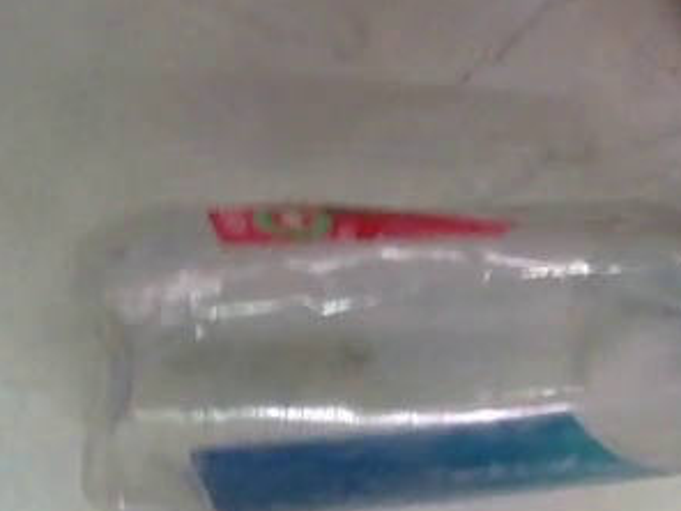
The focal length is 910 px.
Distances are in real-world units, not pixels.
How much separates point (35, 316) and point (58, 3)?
2.34 inches

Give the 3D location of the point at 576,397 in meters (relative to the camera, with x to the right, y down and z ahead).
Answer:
(0.041, 0.025, 0.154)

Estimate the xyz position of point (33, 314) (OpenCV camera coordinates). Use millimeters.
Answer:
(-59, 12, 180)

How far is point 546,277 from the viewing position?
15.1cm

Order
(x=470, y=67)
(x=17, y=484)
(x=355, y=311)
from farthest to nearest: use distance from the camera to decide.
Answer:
(x=470, y=67) → (x=17, y=484) → (x=355, y=311)

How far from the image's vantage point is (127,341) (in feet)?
0.454

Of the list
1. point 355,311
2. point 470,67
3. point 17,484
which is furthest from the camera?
point 470,67

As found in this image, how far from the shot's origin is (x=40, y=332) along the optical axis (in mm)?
181

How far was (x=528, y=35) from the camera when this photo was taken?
0.206 m

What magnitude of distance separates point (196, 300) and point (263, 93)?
2.62 inches

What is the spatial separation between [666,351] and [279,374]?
2.74 inches

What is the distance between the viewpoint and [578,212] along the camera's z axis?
8.39 inches

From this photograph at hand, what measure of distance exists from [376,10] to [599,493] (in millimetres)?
129

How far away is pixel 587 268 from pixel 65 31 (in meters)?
0.107

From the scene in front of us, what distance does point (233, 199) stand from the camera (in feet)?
0.622

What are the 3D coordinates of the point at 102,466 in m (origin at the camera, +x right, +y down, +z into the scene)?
(-0.048, 0.043, 0.185)

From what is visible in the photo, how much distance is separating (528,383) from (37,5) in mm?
114

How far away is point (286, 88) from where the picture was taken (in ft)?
0.626

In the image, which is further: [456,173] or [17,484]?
[456,173]

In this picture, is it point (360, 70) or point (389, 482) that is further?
point (360, 70)

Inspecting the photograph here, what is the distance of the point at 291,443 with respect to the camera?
14.5 centimetres

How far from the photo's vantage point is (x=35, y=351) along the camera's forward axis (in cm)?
18.1

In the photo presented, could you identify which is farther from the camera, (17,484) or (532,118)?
(532,118)
